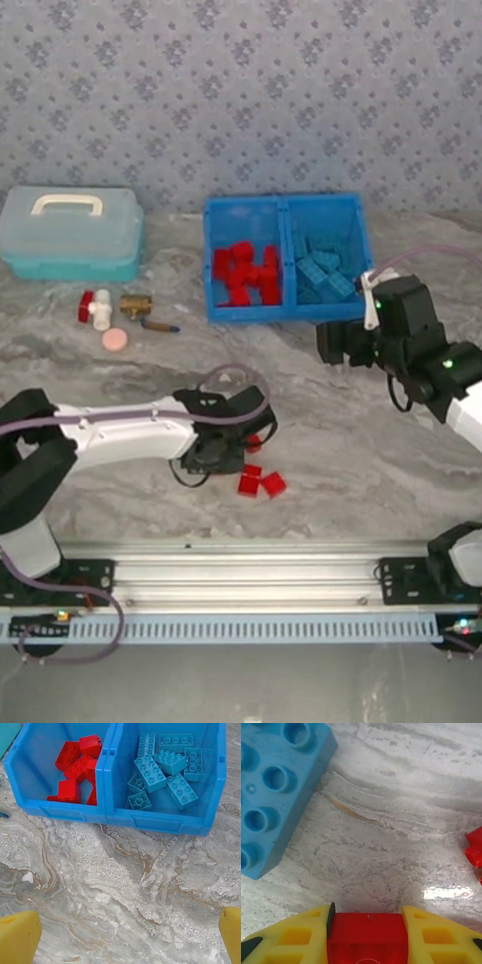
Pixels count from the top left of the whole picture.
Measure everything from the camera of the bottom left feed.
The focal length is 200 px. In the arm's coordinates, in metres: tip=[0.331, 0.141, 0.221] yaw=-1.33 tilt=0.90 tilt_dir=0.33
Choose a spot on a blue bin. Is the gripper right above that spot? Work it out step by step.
Blue bin: at (157, 823)
Going straight down, the gripper lands at: (145, 931)
Error right in the image ≈ 0.027 m
Error up in the image ≈ 0.145 m
Image right, in the arm's axes = (cos(yaw), sin(yaw)) = (cos(-1.33), sin(-1.33)) = (0.238, -0.971)
Image up, in the arm's axes = (-sin(yaw), cos(yaw)) = (0.971, 0.238)
Move = error right · image right + error up · image up = 0.027 · (0.238, -0.971) + 0.145 · (0.971, 0.238) = (0.147, 0.008) m
Target = tip + move = (0.331, 0.141) + (0.147, 0.008) = (0.478, 0.149) m
Length of the move = √(0.147² + 0.008²) = 0.147 m
Lined up (within 0.02 m)? 0.147 ≥ 0.02, so no
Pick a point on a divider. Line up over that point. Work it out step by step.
Divider: at (107, 768)
Going straight down, the gripper lands at: (145, 931)
Error right in the image ≈ -0.035 m
Error up in the image ≈ 0.191 m
Image right, in the arm's axes = (cos(yaw), sin(yaw)) = (cos(-1.33), sin(-1.33)) = (0.238, -0.971)
Image up, in the arm's axes = (-sin(yaw), cos(yaw)) = (0.971, 0.238)
Move = error right · image right + error up · image up = -0.035 · (0.238, -0.971) + 0.191 · (0.971, 0.238) = (0.177, 0.079) m
Target = tip + move = (0.331, 0.141) + (0.177, 0.079) = (0.508, 0.220) m
Length of the move = √(0.177² + 0.079²) = 0.194 m
Lined up already (within 0.02 m)? 0.194 ≥ 0.02, so no
